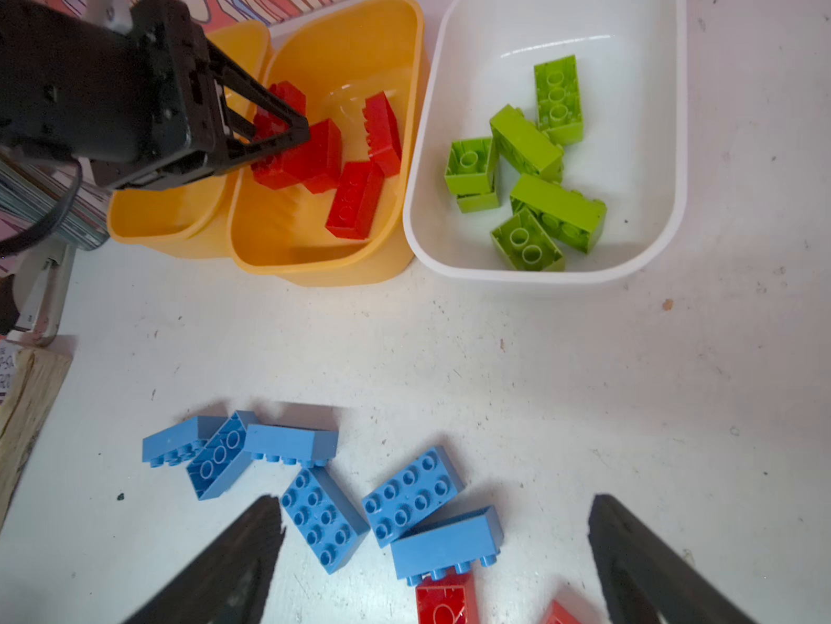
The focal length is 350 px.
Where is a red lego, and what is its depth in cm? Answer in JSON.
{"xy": [354, 204], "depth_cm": 31.1}
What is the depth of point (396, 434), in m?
0.269
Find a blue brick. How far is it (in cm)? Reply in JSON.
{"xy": [428, 484], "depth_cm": 23.3}
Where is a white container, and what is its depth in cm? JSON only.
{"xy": [624, 38], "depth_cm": 28.7}
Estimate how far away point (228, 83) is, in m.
0.214
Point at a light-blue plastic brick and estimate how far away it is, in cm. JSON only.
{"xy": [438, 547], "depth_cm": 21.0}
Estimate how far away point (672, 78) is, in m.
0.208
